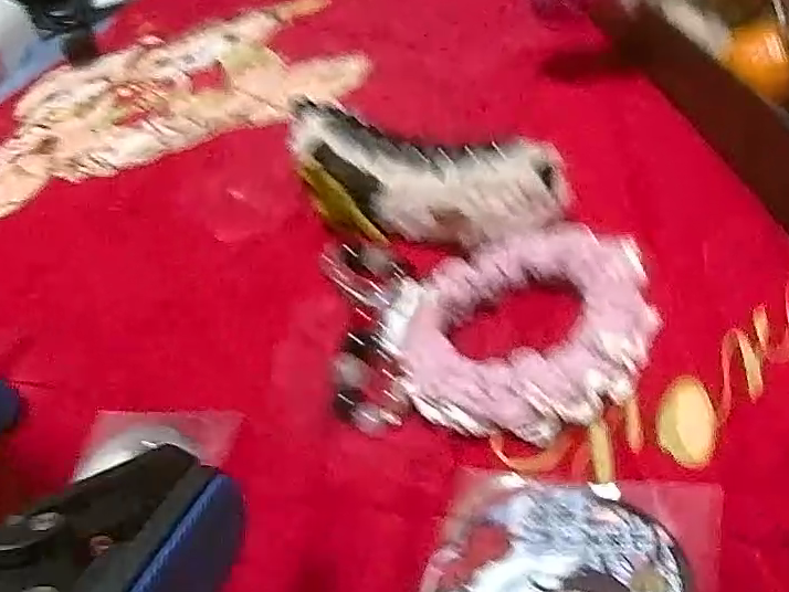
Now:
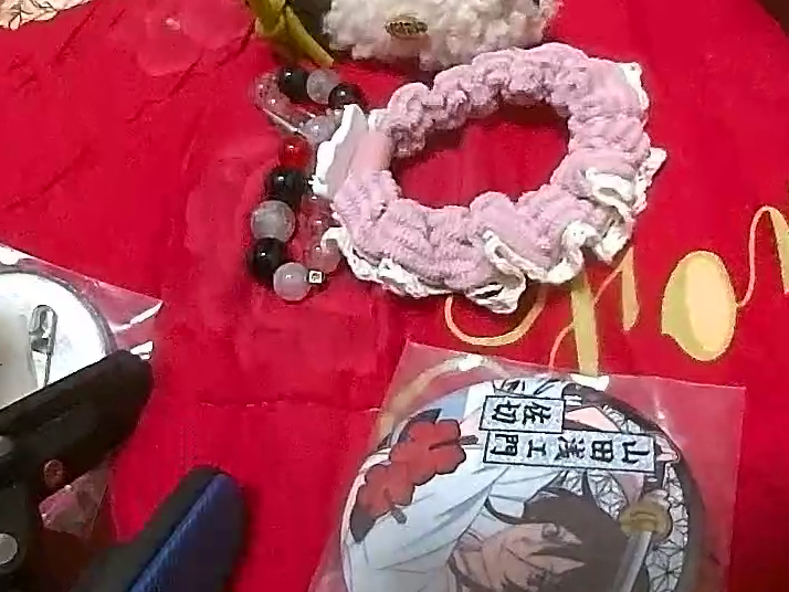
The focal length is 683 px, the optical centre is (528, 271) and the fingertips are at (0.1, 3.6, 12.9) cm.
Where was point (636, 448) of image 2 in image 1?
[640, 536]
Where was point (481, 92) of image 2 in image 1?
[515, 272]
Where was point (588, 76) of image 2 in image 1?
[598, 258]
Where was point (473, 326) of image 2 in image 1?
[517, 454]
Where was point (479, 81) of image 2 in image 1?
[513, 263]
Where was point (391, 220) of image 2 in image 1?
[449, 372]
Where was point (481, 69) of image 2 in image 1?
[514, 252]
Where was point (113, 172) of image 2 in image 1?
[194, 325]
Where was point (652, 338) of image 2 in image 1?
[651, 452]
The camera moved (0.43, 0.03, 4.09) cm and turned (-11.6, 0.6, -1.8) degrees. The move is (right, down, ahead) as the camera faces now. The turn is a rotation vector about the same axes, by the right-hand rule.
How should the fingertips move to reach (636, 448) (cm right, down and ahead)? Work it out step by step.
Same point in image 1: (640, 536)
Lens distortion: too large to triangulate
Estimated depth ~ 10.4 cm
Right of the camera = (x - centre x) * depth / focal length = (636 - 528) * 10.4 / 683 = 1.6 cm
Down from the camera = (y - centre y) * depth / focal length = (448 - 271) * 10.4 / 683 = 2.7 cm
From the fingertips = (right, down, depth) - fingertips = (1.6, 2.7, 10.4) - (0.1, 3.6, 12.9) = (1.5, -0.9, -2.5) cm
Between the fingers? maybe
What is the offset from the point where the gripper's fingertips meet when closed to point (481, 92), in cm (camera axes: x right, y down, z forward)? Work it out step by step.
Same point in image 1: (515, 272)
Lens distortion: too large to triangulate
Estimated depth ~ 14.8 cm
Right of the camera = (x - centre x) * depth / focal length = (481 - 528) * 14.8 / 683 = -1.0 cm
Down from the camera = (y - centre y) * depth / focal length = (92 - 271) * 14.8 / 683 = -3.9 cm
From the fingertips = (right, down, depth) - fingertips = (-1.0, -3.9, 14.8) - (0.1, 3.6, 12.9) = (-1.1, -7.5, 1.9) cm
Between the fingers? no
